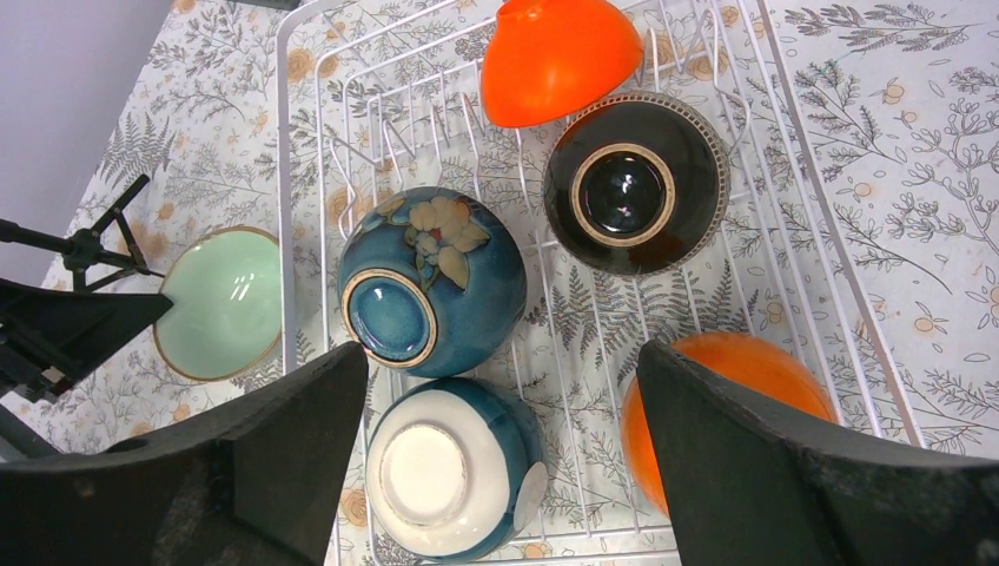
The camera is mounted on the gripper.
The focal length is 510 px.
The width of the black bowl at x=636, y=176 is 10 cm.
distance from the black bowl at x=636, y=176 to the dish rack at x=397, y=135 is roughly 26 cm
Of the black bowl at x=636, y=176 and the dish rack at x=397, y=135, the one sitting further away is the dish rack.
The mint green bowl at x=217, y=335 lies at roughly 39 cm from the camera.
